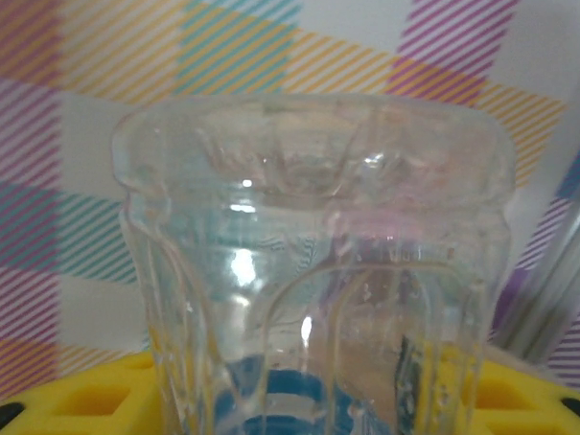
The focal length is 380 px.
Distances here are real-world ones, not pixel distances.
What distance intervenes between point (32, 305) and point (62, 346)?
0.057 meters

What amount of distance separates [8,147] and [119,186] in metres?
0.092

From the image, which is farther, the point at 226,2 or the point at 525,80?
the point at 525,80

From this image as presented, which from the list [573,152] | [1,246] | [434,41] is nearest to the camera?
[434,41]

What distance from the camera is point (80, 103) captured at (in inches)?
11.84

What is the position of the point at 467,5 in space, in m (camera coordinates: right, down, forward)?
(0.145, -0.173, 0.309)

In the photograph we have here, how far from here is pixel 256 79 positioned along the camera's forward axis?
1.021 feet

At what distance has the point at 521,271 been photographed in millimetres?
431

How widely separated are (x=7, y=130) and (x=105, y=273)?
0.493 ft

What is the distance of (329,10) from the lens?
0.977 ft

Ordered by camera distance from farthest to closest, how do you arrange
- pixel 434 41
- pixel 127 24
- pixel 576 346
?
pixel 576 346, pixel 434 41, pixel 127 24

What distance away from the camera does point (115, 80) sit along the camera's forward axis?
29.8 cm

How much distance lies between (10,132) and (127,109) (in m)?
0.098

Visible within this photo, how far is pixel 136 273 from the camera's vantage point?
0.367m

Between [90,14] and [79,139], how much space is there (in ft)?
0.319

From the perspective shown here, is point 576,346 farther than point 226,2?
Yes

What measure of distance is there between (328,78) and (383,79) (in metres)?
0.049

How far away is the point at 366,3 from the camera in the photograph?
29.9 cm

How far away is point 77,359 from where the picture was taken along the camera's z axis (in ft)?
1.312

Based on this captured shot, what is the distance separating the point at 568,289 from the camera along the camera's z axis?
1.361ft

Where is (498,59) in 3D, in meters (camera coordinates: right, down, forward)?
(0.182, -0.137, 0.330)

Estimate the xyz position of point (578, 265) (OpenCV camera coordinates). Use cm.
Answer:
(30.8, 5.2, 40.6)

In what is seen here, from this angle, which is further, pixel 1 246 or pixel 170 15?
pixel 1 246
